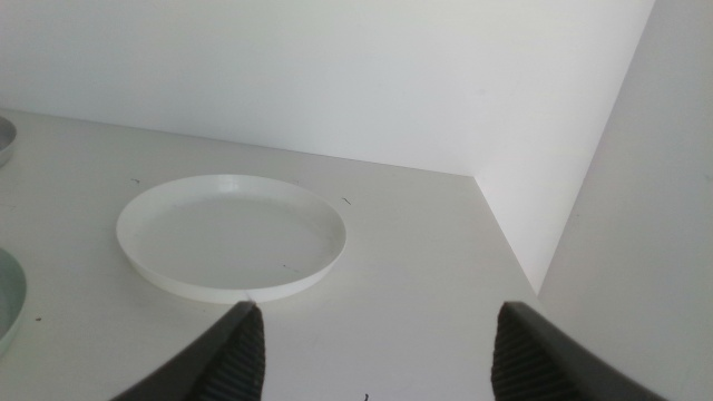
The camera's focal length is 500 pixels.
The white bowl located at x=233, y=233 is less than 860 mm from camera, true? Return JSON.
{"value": true}
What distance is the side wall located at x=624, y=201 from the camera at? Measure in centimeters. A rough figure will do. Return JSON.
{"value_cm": 58}
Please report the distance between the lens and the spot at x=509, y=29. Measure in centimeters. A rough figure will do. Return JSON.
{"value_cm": 58}
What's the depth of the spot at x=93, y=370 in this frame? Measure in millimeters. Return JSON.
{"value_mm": 297}
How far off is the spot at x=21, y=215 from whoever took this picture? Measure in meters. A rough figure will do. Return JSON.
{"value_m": 0.43}
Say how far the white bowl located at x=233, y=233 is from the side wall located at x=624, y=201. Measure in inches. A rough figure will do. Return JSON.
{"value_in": 17}
